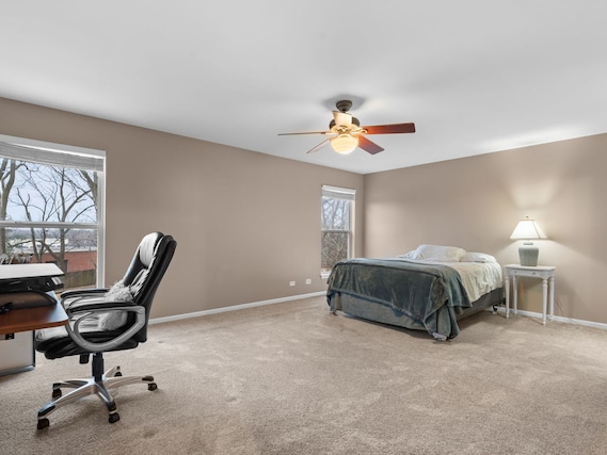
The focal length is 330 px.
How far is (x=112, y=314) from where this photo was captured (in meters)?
1.96

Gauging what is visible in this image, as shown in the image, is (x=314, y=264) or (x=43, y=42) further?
(x=314, y=264)

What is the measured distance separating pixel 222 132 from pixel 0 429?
11.0 ft

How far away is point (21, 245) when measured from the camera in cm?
315

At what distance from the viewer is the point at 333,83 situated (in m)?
2.79

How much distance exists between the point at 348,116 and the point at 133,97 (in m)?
2.01

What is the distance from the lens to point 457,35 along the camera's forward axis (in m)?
2.16

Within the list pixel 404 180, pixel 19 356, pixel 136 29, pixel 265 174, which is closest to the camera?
pixel 136 29

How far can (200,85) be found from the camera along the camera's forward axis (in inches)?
112

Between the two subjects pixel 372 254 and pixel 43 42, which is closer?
pixel 43 42

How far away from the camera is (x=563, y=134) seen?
13.9ft

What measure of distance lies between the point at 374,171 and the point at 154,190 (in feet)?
13.4

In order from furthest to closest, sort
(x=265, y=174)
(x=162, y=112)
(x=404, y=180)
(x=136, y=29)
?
(x=404, y=180)
(x=265, y=174)
(x=162, y=112)
(x=136, y=29)

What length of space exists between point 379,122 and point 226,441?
3265 millimetres

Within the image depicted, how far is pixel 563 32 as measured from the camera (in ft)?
7.01

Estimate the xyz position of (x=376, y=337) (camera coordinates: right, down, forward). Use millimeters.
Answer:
(774, 1185, 3624)

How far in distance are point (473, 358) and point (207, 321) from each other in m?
2.91

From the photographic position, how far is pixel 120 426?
1879mm

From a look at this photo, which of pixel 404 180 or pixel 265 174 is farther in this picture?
pixel 404 180

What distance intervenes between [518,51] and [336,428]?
2740 millimetres

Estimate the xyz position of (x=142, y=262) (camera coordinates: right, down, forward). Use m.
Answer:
(-1.16, 0.25, 2.34)

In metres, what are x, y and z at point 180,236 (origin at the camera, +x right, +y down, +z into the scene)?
(-1.58, 0.11, 4.19)

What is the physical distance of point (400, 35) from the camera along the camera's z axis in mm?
2147
